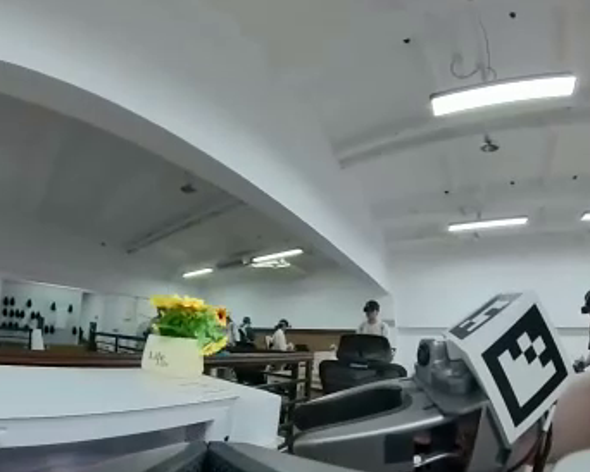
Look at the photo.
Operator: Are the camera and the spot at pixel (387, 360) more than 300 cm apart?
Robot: no
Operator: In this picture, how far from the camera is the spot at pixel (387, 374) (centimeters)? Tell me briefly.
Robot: Maybe 132 cm.
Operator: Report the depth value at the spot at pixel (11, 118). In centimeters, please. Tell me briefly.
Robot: Roughly 168 cm.
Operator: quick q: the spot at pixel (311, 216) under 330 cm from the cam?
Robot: yes
